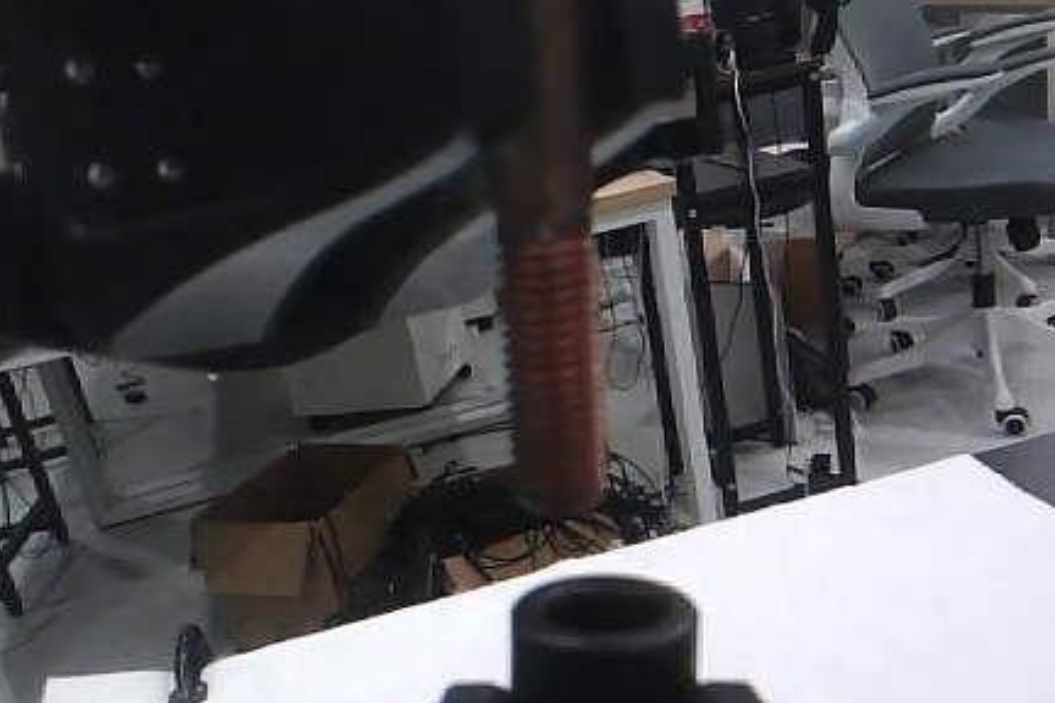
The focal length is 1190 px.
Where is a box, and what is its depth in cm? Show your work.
Position in the image: (282, 547)
Opposite edges: (213, 602), (411, 468)
Apparent size = √((411 − 213)² + (602 − 468)²) = 239 px
Actual size ≈ 43.2 cm
Distance = focal length × actual size ÷ apparent size = 1190 × 43.2 ÷ 239 = 215.1 cm
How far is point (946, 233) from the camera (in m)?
3.181
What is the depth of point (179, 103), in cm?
13.5
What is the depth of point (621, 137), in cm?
10.6
